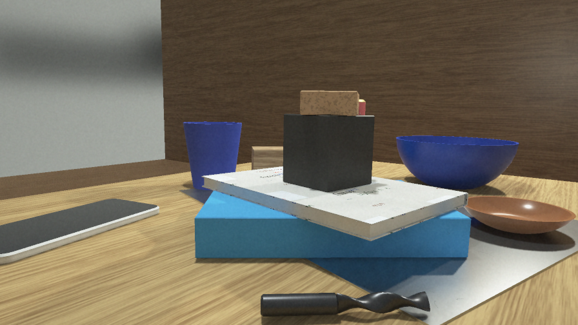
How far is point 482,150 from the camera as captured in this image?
501mm

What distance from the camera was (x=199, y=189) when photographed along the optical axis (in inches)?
20.29

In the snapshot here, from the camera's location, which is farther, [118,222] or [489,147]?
[489,147]

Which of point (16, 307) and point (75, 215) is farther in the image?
point (75, 215)

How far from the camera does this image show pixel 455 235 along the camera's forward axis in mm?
289

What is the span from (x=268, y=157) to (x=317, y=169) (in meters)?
0.25

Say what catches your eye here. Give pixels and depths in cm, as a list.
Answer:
- box (329, 102): 31.4 cm
- book (344, 206): 27.3 cm
- bowl (518, 211): 40.1 cm
- cup (211, 148): 49.9 cm

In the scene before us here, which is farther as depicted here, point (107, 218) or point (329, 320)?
point (107, 218)

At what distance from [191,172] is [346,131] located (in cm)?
27.5

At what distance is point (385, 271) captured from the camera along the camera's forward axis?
26.6 cm

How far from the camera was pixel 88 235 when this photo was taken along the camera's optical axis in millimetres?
325

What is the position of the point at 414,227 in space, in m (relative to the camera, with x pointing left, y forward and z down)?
(-0.095, 0.286, 0.049)

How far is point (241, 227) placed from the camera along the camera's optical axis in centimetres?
28.0

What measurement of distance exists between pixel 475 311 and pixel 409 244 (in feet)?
0.25

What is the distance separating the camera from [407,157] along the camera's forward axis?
0.57 metres

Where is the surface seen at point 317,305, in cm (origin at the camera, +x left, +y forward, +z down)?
(-1.5, 20.2, 7.7)

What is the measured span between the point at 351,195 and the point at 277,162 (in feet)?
0.88

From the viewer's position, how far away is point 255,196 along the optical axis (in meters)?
0.32
